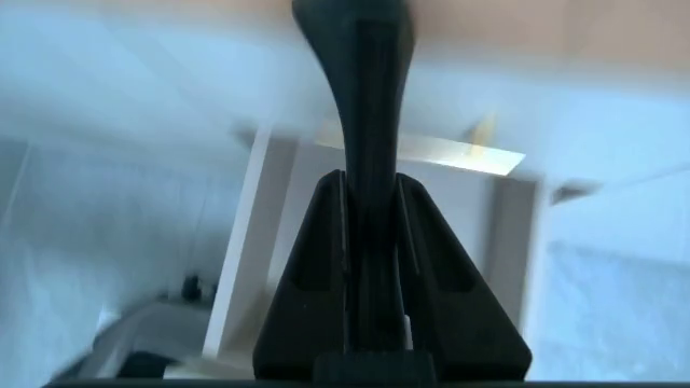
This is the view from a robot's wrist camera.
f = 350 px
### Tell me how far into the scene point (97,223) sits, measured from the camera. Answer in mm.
Approximately 951 mm.

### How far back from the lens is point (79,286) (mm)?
The depth is 940 mm.

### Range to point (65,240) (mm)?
The camera is 955 mm from point (65,240).

